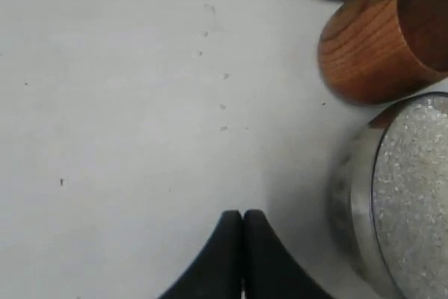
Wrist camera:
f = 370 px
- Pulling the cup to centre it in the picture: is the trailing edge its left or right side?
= right
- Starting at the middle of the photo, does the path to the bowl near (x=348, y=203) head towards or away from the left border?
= away from
